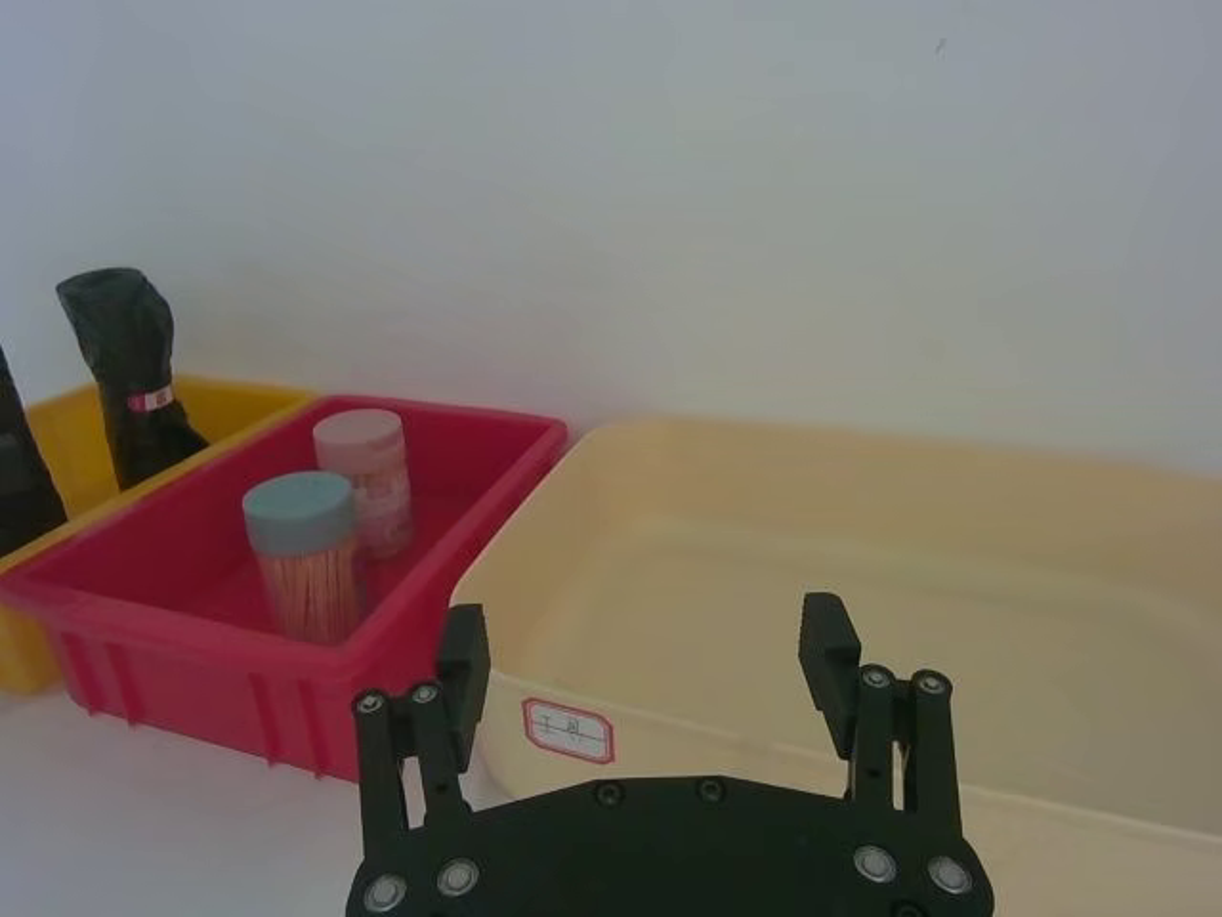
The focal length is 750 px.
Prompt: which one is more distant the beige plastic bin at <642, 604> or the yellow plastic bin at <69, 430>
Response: the yellow plastic bin

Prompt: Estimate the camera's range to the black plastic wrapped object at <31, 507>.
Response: 376 mm

